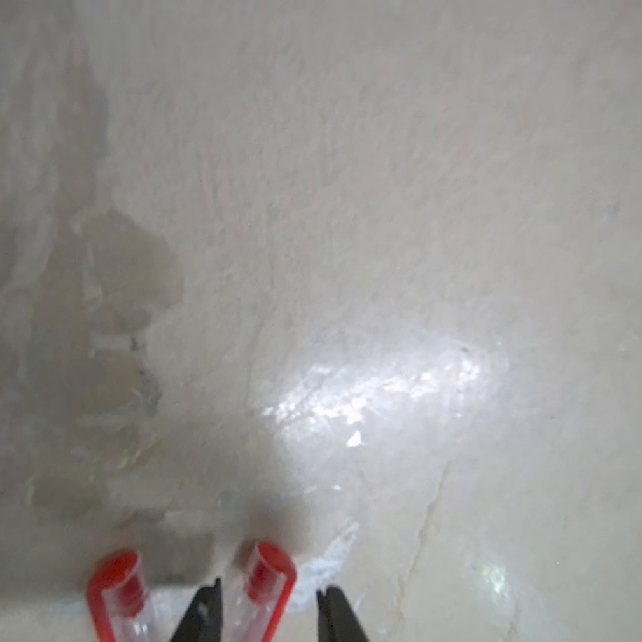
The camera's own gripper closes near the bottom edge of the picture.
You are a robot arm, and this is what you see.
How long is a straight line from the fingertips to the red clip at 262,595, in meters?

0.007

